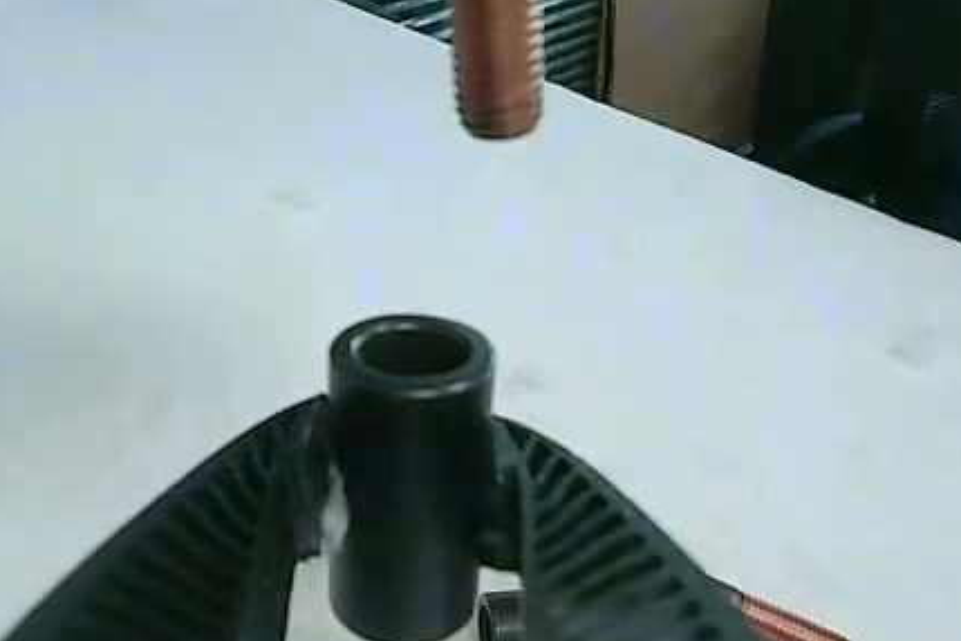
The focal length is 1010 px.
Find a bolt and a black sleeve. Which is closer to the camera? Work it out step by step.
Bolt: pixel (789, 635), depth ≈ 25.0 cm
Black sleeve: pixel (413, 474), depth ≈ 12.1 cm
Depths: 12.1 < 25.0
Closer to the camera: black sleeve
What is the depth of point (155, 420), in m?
0.302
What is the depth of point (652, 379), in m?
0.340
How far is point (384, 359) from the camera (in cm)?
13.2
